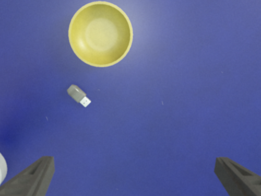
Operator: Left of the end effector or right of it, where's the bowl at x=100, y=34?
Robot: left
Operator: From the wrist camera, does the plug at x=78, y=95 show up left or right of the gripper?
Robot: left
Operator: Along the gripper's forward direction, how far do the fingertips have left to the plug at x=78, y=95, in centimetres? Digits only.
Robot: 20.6
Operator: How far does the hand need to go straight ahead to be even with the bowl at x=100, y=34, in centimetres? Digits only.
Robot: 21.1
